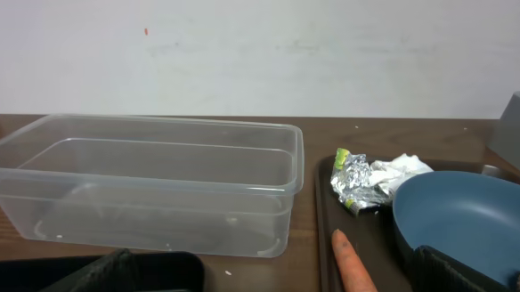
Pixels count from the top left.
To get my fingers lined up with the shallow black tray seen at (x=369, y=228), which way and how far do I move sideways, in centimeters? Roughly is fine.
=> Seen from the wrist camera, the shallow black tray seen at (x=369, y=228) is offset from the fingertips by 11 centimeters to the right.
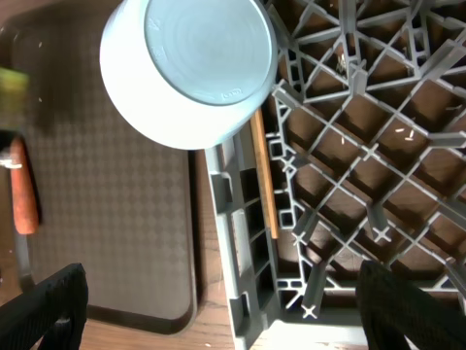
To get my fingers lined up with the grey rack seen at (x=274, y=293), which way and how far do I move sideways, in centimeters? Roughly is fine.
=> Seen from the wrist camera, the grey rack seen at (x=274, y=293) is offset from the fingertips by 5 centimeters to the right.
